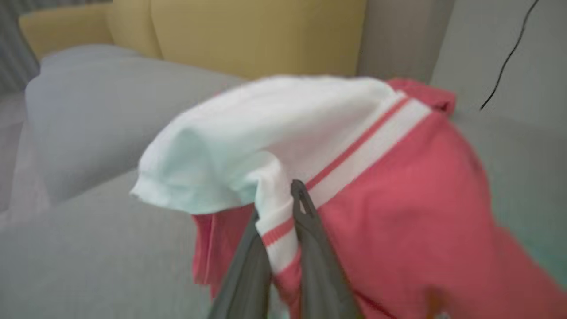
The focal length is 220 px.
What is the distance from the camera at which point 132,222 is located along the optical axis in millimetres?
221

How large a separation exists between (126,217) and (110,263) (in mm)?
63

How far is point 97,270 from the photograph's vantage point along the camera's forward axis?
173 mm

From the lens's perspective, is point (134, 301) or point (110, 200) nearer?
point (134, 301)

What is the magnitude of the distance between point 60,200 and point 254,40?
1.899ft

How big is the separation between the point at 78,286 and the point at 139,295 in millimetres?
57

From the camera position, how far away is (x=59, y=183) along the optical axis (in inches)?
14.07

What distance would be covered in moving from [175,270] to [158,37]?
1249 millimetres

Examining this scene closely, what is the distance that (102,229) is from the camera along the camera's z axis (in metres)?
0.215

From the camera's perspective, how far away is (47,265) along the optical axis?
0.598 feet

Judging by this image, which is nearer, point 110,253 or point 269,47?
point 110,253

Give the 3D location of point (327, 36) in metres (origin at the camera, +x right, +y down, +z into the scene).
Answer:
(0.125, -0.379, 0.611)

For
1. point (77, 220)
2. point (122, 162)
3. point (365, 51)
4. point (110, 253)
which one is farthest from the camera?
point (365, 51)

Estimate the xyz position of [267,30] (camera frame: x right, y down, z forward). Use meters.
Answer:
(-0.042, -0.370, 0.571)

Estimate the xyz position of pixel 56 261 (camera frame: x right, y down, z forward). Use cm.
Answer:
(-20.7, 8.5, 18.5)

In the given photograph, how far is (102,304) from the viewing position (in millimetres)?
149

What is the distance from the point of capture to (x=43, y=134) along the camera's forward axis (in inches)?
18.78

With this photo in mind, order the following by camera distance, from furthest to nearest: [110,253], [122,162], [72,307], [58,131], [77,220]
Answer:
1. [58,131]
2. [122,162]
3. [77,220]
4. [110,253]
5. [72,307]

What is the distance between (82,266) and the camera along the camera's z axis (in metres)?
0.178

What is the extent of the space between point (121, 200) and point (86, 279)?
0.354 ft

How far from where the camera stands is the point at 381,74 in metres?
0.708

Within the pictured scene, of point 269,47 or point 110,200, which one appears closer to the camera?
point 110,200

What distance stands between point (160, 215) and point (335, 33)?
0.671 metres
